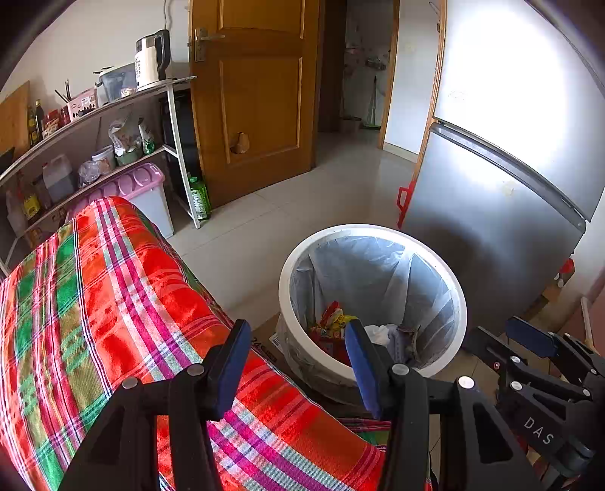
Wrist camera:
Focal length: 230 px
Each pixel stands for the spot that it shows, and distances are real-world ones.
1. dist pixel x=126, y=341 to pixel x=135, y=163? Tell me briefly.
Pixel x=126, y=341 and pixel x=135, y=163 are 1128 millimetres apart.
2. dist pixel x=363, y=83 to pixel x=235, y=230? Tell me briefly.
Pixel x=363, y=83 and pixel x=235, y=230 are 3083 millimetres apart.
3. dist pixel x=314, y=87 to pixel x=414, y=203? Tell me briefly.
Pixel x=314, y=87 and pixel x=414, y=203 are 1098 millimetres apart.
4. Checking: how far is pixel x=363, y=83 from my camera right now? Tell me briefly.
Looking through the camera, pixel x=363, y=83 is about 2502 millimetres away.
